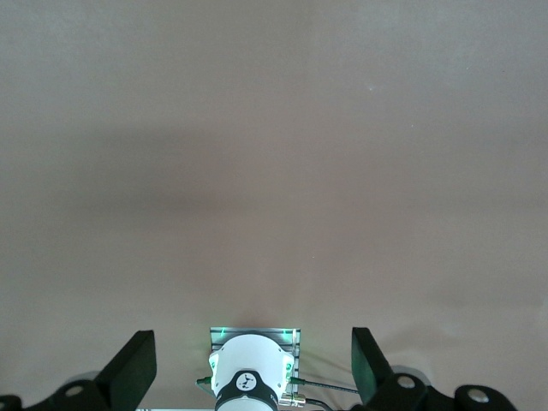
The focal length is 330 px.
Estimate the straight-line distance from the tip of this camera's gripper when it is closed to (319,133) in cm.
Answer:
43.9

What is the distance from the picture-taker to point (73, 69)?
513 millimetres

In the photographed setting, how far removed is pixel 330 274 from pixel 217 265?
22.5 cm

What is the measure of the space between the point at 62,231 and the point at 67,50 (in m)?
0.322

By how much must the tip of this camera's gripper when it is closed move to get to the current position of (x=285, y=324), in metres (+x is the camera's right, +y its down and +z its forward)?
(0.030, 0.185, 0.550)

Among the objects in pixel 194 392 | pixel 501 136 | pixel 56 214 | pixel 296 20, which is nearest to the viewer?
pixel 296 20

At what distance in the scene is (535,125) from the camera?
21.50 inches

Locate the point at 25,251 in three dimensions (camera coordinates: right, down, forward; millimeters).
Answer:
(-491, 82, 643)

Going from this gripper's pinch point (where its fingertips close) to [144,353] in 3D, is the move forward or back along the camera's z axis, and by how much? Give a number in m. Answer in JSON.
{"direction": "back", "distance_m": 0.026}

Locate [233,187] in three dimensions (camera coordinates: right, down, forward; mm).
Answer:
(-77, -38, 591)

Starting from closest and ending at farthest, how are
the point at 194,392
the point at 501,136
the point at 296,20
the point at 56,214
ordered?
the point at 296,20
the point at 501,136
the point at 56,214
the point at 194,392

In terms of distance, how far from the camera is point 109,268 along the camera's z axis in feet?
2.160

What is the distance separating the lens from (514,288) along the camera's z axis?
67.6 cm

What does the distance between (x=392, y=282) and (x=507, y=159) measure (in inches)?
11.99

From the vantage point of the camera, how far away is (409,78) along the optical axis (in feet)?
1.698

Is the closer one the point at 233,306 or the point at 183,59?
the point at 183,59

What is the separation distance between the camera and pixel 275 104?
1.753 ft

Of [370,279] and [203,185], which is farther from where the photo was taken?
[370,279]

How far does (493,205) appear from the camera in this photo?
60.2cm

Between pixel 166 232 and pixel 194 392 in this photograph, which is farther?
pixel 194 392

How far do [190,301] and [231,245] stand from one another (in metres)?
0.165

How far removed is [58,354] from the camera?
752 mm

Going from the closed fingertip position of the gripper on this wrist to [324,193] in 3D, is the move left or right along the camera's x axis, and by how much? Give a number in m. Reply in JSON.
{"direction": "right", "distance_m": 0.097}

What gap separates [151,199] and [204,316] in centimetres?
27.7

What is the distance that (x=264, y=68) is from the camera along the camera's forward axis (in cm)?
51.2

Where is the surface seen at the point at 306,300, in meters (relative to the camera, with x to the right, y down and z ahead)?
(0.061, 0.191, 0.690)

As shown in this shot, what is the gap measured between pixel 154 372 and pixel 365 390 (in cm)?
9.4
